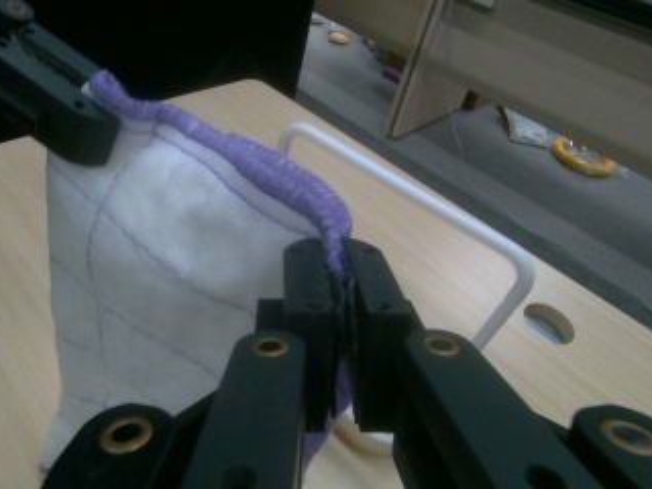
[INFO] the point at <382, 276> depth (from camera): 9 cm
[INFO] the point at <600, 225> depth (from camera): 175 cm
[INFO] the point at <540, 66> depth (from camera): 145 cm
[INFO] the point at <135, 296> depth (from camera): 13 cm
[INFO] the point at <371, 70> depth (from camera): 238 cm
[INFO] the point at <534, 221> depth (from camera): 168 cm
